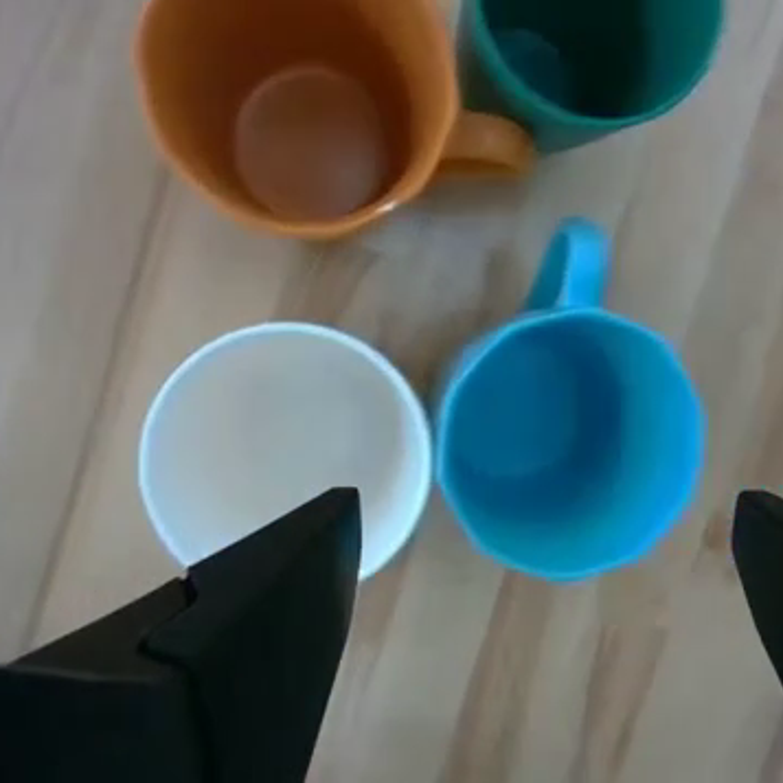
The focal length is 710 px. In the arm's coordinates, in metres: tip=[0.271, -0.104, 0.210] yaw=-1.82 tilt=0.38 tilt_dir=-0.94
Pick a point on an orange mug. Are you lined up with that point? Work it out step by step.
Orange mug: at (312, 123)
Spot straight below the gripper: (429, 435)
Offset right in the picture ≈ -0.033 m
Offset up in the picture ≈ 0.117 m
Picture right, in the arm's axes = (cos(yaw), sin(yaw)) = (cos(-1.82), sin(-1.82)) = (-0.247, -0.969)
Picture up, in the arm's axes = (-sin(yaw), cos(yaw)) = (0.969, -0.247)
Move = offset right · picture right + offset up · picture up = -0.033 · (-0.247, -0.969) + 0.117 · (0.969, -0.247) = (0.122, 0.003) m
New position = tip + move = (0.271, -0.104) + (0.122, 0.003) = (0.393, -0.101) m
Distance to move = √(0.122² + 0.003²) = 0.122 m
Lined up (within 0.02 m)? 0.122 ≥ 0.02, so no
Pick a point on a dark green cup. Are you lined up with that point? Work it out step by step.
Dark green cup: at (584, 62)
Spot straight below the gripper: (429, 435)
Offset right in the picture ≈ 0.077 m
Offset up in the picture ≈ 0.147 m
Picture right, in the arm's axes = (cos(yaw), sin(yaw)) = (cos(-1.82), sin(-1.82)) = (-0.247, -0.969)
Picture up, in the arm's axes = (-sin(yaw), cos(yaw)) = (0.969, -0.247)
Move = offset right · picture right + offset up · picture up = 0.077 · (-0.247, -0.969) + 0.147 · (0.969, -0.247) = (0.123, -0.111) m
New position = tip + move = (0.271, -0.104) + (0.123, -0.111) = (0.394, -0.215) m
Distance to move = √(0.123² + (-0.111)²) = 0.166 m
Lined up (within 0.02 m)? 0.166 ≥ 0.02, so no
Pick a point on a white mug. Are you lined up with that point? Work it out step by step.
White mug: at (288, 420)
Spot straight below the gripper: (429, 435)
Offset right in the picture ≈ -0.045 m
Offset up in the picture ≈ -0.002 m
Picture right, in the arm's axes = (cos(yaw), sin(yaw)) = (cos(-1.82), sin(-1.82)) = (-0.247, -0.969)
Picture up, in the arm's axes = (-sin(yaw), cos(yaw)) = (0.969, -0.247)
Move = offset right · picture right + offset up · picture up = -0.045 · (-0.247, -0.969) + (-0.002) · (0.969, -0.247) = (0.009, 0.044) m
New position = tip + move = (0.271, -0.104) + (0.009, 0.044) = (0.280, -0.060) m
Distance to move = √(0.009² + 0.044²) = 0.045 m
Lined up (within 0.02 m)? 0.045 ≥ 0.02, so no
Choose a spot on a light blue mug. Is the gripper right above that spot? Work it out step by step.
Light blue mug: at (571, 417)
Spot straight below the gripper: (429, 435)
Offset right in the picture ≈ 0.077 m
Offset up in the picture ≈ -0.003 m
Picture right, in the arm's axes = (cos(yaw), sin(yaw)) = (cos(-1.82), sin(-1.82)) = (-0.247, -0.969)
Picture up, in the arm's axes = (-sin(yaw), cos(yaw)) = (0.969, -0.247)
Move = offset right · picture right + offset up · picture up = 0.077 · (-0.247, -0.969) + (-0.003) · (0.969, -0.247) = (-0.022, -0.074) m
New position = tip + move = (0.271, -0.104) + (-0.022, -0.074) = (0.249, -0.178) m
Distance to move = √((-0.022)² + (-0.074)²) = 0.077 m
Lined up (within 0.02 m)? 0.077 ≥ 0.02, so no
